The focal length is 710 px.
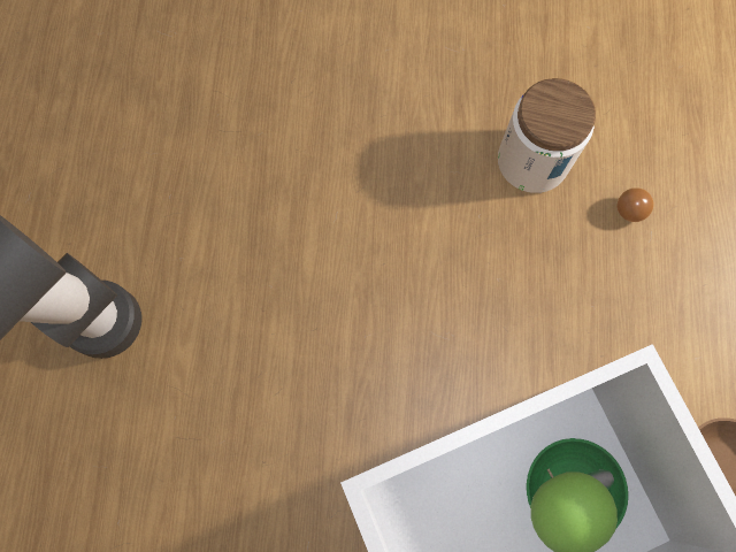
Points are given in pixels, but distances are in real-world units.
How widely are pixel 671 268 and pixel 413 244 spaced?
301mm

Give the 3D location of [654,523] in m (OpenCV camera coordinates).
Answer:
(0.302, 0.261, 0.747)

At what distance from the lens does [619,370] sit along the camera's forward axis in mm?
624

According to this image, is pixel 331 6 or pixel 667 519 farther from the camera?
pixel 331 6

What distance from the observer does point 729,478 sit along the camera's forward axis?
75.8 cm

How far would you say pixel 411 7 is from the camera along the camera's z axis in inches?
36.43

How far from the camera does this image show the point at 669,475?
0.676 metres

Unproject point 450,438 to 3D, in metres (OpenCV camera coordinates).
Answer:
(0.071, 0.140, 0.609)

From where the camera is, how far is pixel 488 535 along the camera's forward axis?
0.745m

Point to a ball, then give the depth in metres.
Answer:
[635, 205], 0.808 metres

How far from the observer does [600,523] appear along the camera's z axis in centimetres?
65.2

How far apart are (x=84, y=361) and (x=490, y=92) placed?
58.2 centimetres

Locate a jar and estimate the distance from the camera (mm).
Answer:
[546, 135], 738 mm

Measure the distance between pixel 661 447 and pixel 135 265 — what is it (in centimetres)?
59.9

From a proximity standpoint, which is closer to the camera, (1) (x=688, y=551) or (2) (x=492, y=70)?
(1) (x=688, y=551)

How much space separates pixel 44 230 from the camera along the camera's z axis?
2.771 feet

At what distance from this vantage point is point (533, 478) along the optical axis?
0.746m

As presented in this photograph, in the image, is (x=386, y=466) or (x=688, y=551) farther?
(x=688, y=551)

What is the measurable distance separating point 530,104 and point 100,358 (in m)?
0.546
